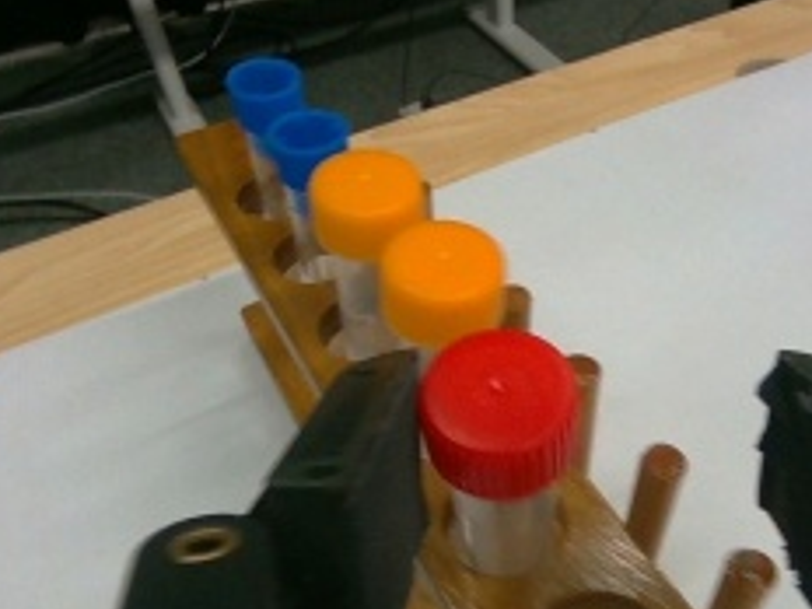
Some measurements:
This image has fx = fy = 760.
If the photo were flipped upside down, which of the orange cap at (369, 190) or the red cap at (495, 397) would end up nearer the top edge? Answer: the red cap
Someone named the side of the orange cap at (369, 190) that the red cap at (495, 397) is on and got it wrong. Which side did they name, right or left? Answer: left
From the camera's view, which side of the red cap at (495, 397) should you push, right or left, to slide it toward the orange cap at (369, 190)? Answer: right
